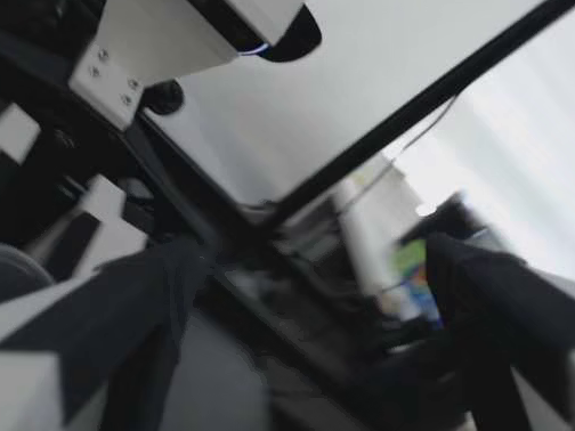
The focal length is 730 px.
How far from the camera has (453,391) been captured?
647 millimetres

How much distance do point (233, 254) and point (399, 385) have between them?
20.2cm

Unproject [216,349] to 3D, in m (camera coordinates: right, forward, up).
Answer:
(-0.055, 0.569, -0.104)

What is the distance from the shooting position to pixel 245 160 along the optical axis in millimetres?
789

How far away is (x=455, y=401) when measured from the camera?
0.649m

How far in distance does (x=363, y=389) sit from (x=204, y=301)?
0.183 m

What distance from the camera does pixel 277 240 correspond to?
79.9 cm

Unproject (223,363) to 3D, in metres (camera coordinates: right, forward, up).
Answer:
(-0.049, 0.563, -0.114)

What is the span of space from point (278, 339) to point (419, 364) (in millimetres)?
131

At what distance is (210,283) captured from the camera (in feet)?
2.008

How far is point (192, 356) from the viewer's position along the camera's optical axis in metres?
0.533

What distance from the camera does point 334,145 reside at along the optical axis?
0.774m

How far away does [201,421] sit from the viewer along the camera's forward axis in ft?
1.603

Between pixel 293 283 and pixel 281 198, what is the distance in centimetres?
9.4

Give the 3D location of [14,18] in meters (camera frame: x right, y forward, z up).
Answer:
(-0.171, 0.468, 0.124)

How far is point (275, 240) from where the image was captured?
795mm
